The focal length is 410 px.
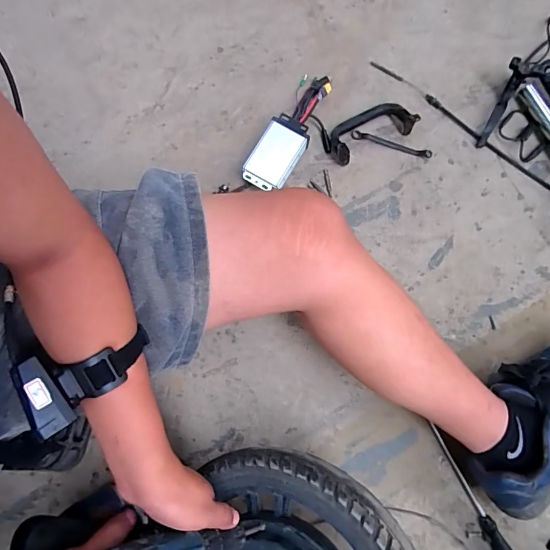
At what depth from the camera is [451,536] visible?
60.1cm

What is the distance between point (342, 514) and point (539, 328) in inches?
17.42

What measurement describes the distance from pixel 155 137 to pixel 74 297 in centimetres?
42.3

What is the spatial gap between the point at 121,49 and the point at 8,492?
0.726 meters

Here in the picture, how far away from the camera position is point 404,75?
0.724 meters

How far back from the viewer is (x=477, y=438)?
0.520 m

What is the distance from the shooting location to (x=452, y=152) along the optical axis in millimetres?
706

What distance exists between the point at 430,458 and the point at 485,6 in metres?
0.799

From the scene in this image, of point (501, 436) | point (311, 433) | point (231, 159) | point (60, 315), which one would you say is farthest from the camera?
point (231, 159)

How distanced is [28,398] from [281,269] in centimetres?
24.9

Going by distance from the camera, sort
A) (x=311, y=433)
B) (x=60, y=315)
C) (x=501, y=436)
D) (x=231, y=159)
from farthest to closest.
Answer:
1. (x=231, y=159)
2. (x=311, y=433)
3. (x=501, y=436)
4. (x=60, y=315)

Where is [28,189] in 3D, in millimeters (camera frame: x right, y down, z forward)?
(-169, -59, 281)

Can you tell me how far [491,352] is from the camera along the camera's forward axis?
0.647m

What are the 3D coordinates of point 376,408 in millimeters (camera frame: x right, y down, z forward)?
(156, 206, 630)

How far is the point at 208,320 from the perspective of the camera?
0.446m

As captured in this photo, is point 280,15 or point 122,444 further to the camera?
point 280,15

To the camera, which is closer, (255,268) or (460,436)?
(255,268)

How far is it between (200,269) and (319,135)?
404 millimetres

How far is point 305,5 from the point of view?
74.6 cm

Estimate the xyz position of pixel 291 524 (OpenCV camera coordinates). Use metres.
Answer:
(0.020, 0.296, 0.486)

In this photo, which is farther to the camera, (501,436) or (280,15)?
(280,15)

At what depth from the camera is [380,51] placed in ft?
2.396

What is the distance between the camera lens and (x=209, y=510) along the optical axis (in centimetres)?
39.9
